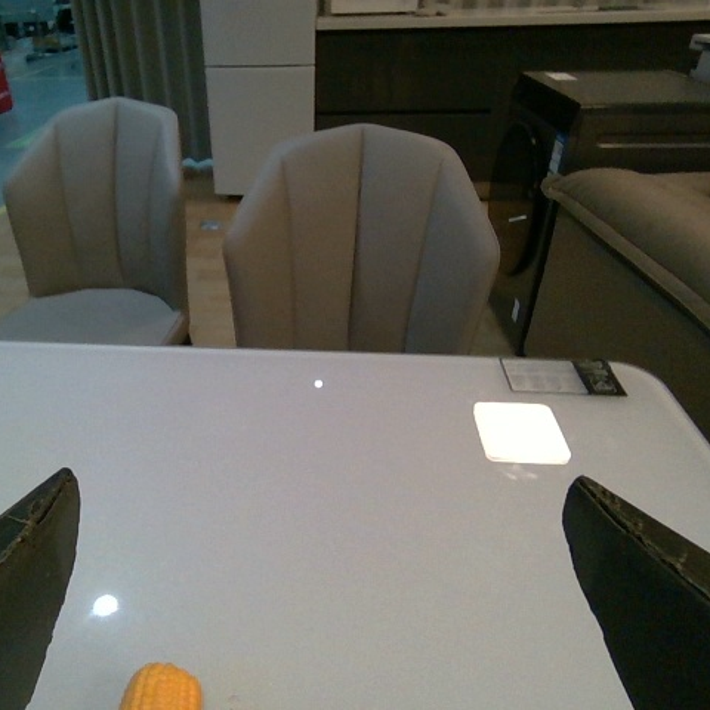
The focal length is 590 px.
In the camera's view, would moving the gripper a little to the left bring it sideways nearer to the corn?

yes

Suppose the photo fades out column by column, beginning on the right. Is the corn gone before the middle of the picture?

no

